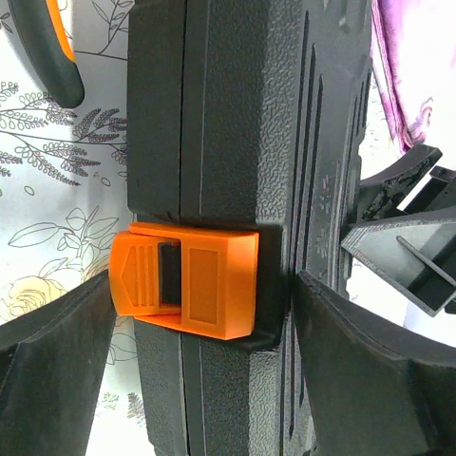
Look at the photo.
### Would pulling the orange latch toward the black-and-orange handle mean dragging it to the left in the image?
yes

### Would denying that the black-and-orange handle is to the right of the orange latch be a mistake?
no

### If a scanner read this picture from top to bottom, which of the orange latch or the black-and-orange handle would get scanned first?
the black-and-orange handle

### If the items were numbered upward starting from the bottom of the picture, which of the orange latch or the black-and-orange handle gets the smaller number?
the orange latch

